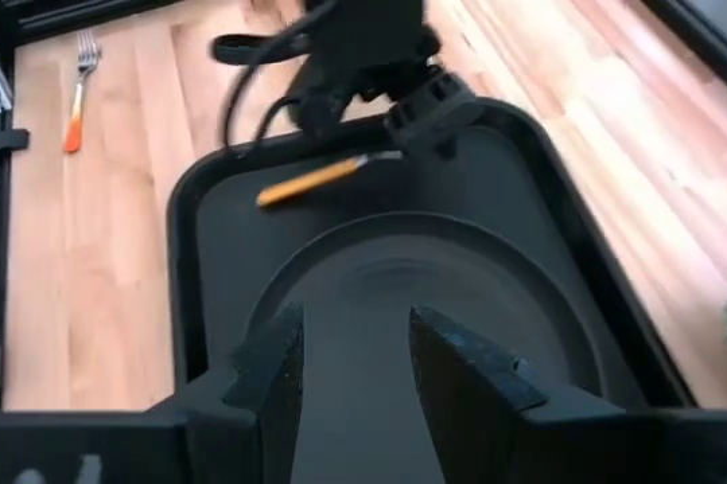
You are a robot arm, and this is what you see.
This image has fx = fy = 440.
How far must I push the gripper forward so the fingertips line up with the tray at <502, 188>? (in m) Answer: Looks like 0.297 meters.
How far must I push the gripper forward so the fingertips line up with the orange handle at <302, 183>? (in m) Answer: Looks like 0.308 meters.
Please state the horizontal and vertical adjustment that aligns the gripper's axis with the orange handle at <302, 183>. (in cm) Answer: Move 3.0 centimeters left and 3.4 centimeters down.
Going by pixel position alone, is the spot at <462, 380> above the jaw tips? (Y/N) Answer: N.
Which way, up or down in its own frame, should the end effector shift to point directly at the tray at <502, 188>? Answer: Go down.
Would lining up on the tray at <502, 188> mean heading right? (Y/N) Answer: Y.
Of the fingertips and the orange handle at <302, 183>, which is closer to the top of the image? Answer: The orange handle at <302, 183> is nearer the top of the image than the fingertips.
